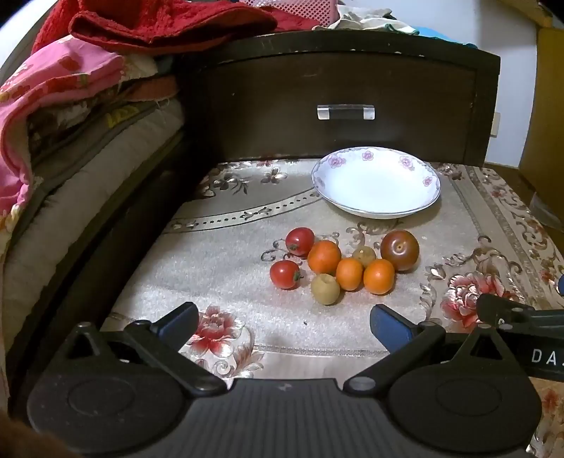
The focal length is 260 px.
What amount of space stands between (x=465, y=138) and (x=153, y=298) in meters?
0.53

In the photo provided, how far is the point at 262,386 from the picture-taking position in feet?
0.20

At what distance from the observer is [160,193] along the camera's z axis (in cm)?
36.3

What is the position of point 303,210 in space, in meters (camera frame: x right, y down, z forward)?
(0.027, -0.045, 0.349)

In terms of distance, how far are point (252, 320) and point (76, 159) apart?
0.27m

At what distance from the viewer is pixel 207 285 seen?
0.27 metres

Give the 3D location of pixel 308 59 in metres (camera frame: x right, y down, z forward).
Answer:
(0.037, -0.276, 0.319)

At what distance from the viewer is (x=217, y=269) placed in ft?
0.94

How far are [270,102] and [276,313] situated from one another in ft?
1.07

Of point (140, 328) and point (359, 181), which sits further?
point (359, 181)

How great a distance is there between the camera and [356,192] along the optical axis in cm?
35.3

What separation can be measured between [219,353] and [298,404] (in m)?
0.18

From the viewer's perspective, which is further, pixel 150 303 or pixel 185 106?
pixel 185 106

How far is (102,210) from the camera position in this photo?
264mm

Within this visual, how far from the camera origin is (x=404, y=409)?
4.7 centimetres

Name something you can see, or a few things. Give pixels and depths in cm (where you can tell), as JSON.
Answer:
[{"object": "empty white floral-rimmed plate", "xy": [376, 208]}, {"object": "larger brown-red tomato", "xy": [400, 249], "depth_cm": 23.6}]

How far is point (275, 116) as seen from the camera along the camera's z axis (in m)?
0.40

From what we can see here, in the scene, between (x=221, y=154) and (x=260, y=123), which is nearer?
(x=260, y=123)
